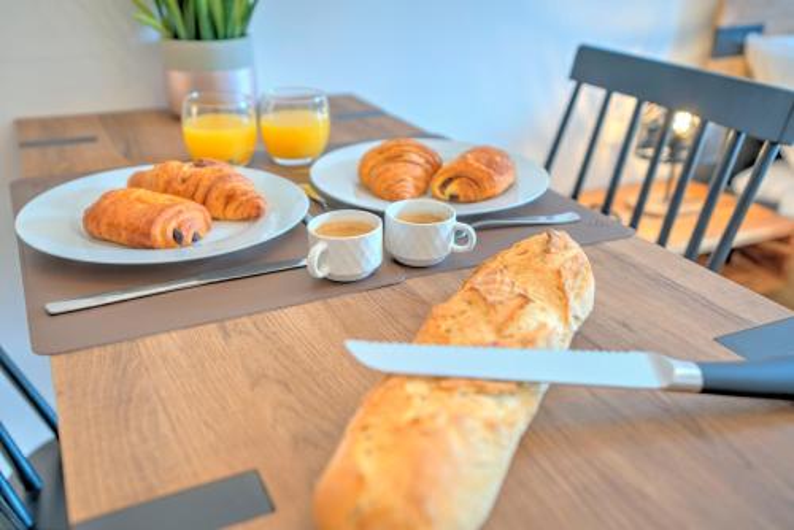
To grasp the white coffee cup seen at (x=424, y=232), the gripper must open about 6.1 cm.
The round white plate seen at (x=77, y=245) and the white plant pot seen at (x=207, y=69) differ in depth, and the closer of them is the round white plate.
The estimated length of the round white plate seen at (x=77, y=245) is 27.9 cm.
